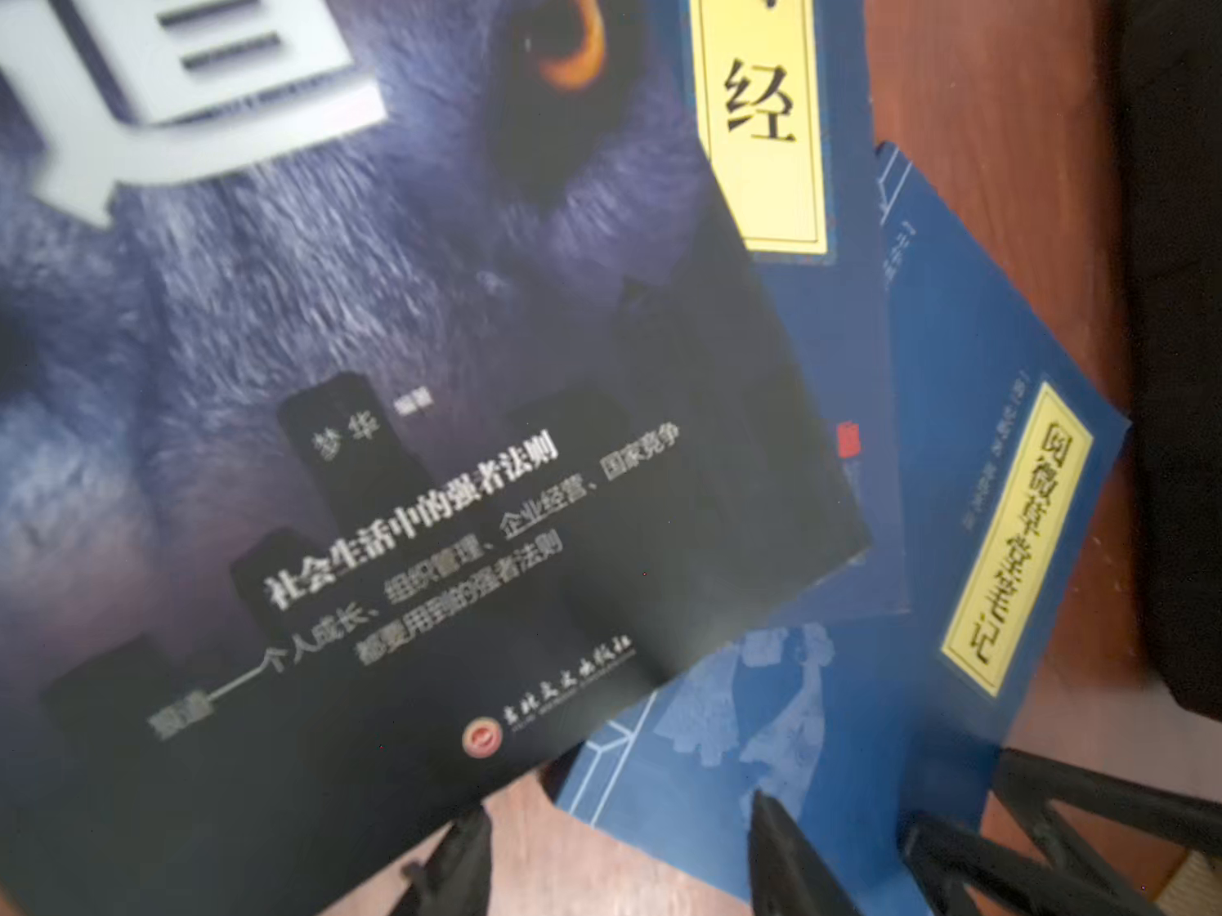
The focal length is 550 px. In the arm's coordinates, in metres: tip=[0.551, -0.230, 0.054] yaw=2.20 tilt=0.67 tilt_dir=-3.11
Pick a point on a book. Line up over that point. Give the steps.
Book: at (345, 454)
Where the gripper would land: (573, 752)
Offset right in the image: about -0.046 m
Offset up in the image: about 0.058 m
Image right, in the arm's axes = (cos(yaw), sin(yaw)) = (cos(2.20), sin(2.20)) = (-0.589, 0.808)
Image up, in the arm's axes = (-sin(yaw), cos(yaw)) = (-0.808, -0.589)
Move = offset right * image right + offset up * image up = -0.046 * (-0.589, 0.808) + 0.058 * (-0.808, -0.589) = (-0.020, -0.071) m
New position = tip + move = (0.551, -0.230) + (-0.020, -0.071) = (0.531, -0.301) m
Distance to move = sqrt((-0.020)^2 + (-0.071)^2) = 0.074 m
Lined up already (within 0.02 m)? 0.074 >= 0.02, so no
